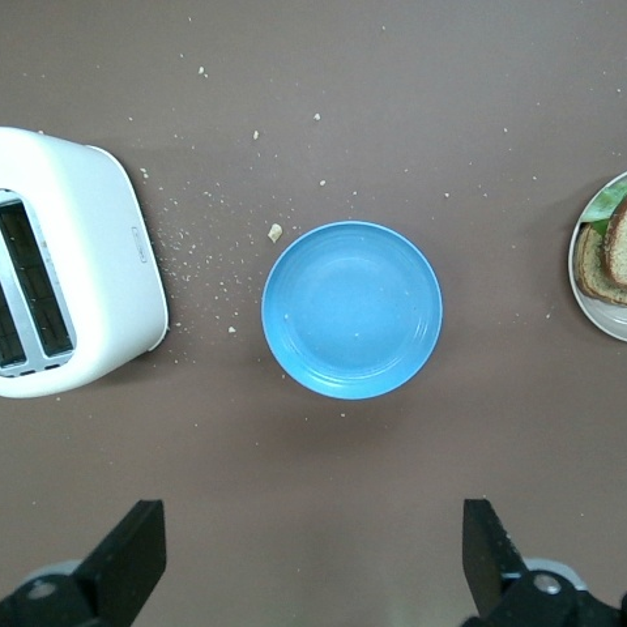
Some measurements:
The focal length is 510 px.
Do you think the blue plate at 350,297 is narrow enough for the gripper fingers if they open to 30 cm?
1. Yes
2. No

1

To get to the white toaster in this view, which way must the blue plate at 350,297 slide, left or right?
1. right
2. left

2

